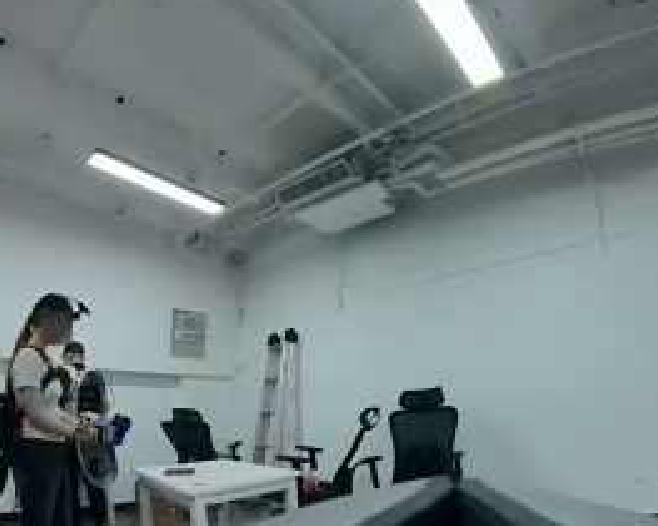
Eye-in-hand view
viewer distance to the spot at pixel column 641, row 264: 2.19 m
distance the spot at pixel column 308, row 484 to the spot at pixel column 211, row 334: 2.71 m
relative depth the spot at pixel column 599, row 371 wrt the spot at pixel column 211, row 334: -2.78 m
